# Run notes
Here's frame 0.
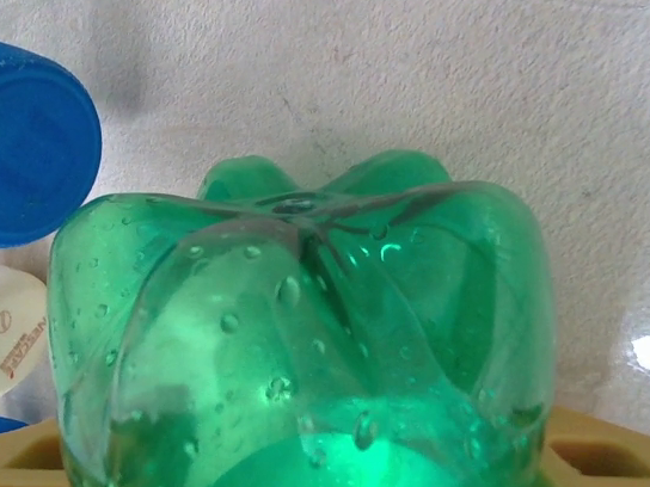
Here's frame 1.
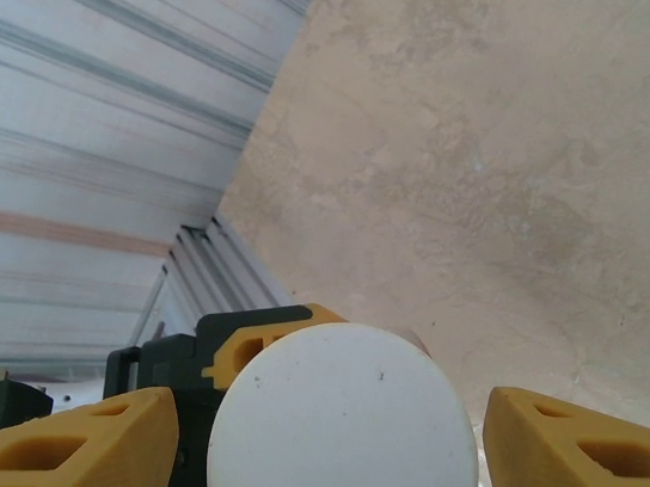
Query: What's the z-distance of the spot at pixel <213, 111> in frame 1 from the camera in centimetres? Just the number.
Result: 65.7
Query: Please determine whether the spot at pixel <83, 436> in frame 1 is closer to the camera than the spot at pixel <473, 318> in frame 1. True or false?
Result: True
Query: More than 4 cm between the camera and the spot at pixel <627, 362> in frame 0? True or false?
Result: True
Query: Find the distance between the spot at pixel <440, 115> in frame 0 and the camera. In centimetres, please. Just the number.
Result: 8.0
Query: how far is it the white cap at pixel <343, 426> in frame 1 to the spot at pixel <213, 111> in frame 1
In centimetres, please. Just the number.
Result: 63.8
